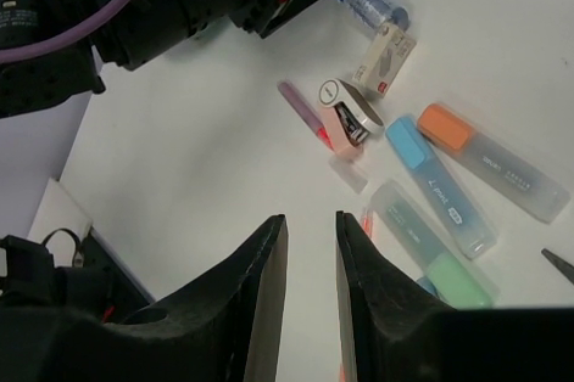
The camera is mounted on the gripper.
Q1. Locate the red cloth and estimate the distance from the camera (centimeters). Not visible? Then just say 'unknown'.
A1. unknown

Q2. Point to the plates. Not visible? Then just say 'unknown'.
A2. unknown

